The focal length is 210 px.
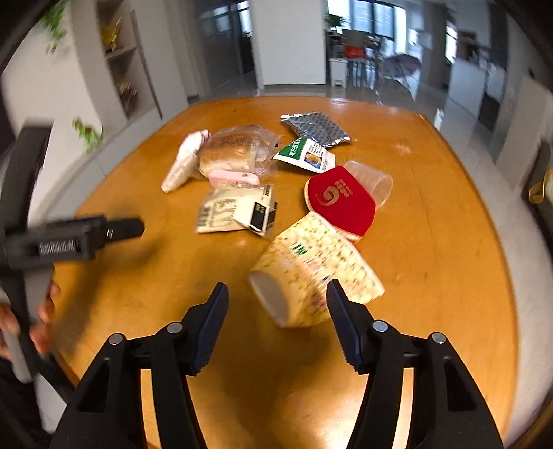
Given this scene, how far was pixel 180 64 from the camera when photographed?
1840 millimetres

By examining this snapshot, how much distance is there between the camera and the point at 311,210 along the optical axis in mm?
207

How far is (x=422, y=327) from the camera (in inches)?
5.75

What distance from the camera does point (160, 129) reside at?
0.502 m

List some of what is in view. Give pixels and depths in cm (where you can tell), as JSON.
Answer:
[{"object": "paper cup", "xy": [311, 273], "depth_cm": 15.8}, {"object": "green-white packet", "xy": [304, 155], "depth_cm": 27.1}, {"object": "bagged bread loaf", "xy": [235, 152], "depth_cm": 25.6}, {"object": "foil packet", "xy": [315, 128], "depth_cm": 34.5}, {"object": "clear plastic cup", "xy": [373, 180]}]

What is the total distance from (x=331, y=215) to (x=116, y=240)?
0.194m

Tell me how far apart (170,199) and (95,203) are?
0.218 meters

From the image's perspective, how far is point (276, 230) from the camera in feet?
0.749

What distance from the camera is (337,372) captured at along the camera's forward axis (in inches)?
5.35

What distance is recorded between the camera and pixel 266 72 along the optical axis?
1.994 metres

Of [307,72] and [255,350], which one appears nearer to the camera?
[255,350]

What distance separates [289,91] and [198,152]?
7.558 ft

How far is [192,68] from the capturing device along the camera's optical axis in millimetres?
1925

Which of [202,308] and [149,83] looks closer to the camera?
[202,308]

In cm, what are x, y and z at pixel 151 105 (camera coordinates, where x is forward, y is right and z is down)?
(111.7, -88.2, -90.0)

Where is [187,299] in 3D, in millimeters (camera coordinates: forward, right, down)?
(186, -86, 65)

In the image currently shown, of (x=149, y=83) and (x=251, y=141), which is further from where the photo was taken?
(x=149, y=83)

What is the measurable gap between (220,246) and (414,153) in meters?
0.367
